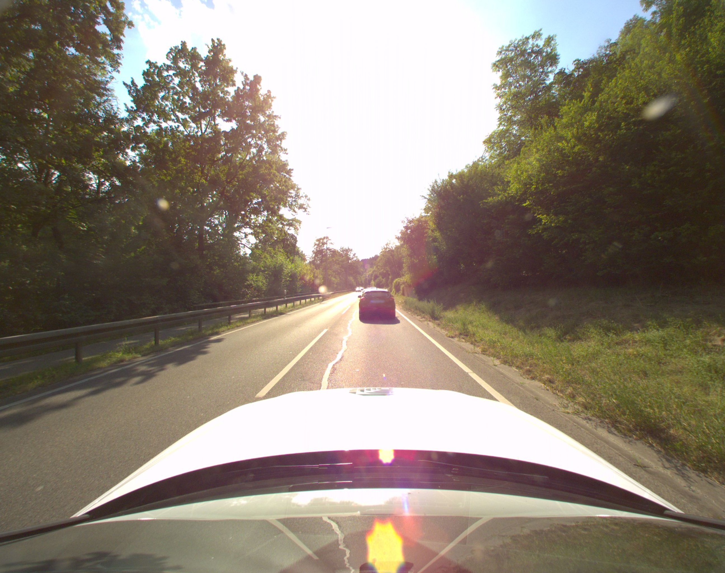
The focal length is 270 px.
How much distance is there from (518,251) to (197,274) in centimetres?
1616

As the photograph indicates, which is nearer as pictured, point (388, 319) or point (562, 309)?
point (562, 309)

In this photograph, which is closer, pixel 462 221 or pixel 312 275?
pixel 462 221

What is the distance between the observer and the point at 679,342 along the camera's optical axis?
4.39m

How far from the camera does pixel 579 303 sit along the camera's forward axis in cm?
730

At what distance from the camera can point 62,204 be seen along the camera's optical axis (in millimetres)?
6456

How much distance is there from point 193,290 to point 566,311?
1583cm

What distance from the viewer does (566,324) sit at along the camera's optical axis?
22.5 ft

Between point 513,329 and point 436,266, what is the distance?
16826 mm

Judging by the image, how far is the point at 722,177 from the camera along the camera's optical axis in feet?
16.2

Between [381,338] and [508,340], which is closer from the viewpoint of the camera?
[508,340]

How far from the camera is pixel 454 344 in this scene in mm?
7004

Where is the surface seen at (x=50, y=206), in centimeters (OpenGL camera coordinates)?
(-735, 179, -629)

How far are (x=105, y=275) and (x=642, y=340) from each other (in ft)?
53.9

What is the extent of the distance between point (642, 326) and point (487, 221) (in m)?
8.50

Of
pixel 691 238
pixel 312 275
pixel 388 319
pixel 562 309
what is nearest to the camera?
pixel 691 238

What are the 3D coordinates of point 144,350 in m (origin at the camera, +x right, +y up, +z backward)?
(-5.73, -1.67, -6.98)

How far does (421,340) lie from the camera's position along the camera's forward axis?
771 cm

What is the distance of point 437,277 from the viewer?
23.0 metres

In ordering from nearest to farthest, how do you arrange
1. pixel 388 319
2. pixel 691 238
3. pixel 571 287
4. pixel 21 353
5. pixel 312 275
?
1. pixel 21 353
2. pixel 691 238
3. pixel 571 287
4. pixel 388 319
5. pixel 312 275

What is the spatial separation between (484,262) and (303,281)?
90.7ft

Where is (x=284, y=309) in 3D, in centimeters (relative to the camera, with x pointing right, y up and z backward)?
(-574, -168, -1874)

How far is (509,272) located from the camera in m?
12.9
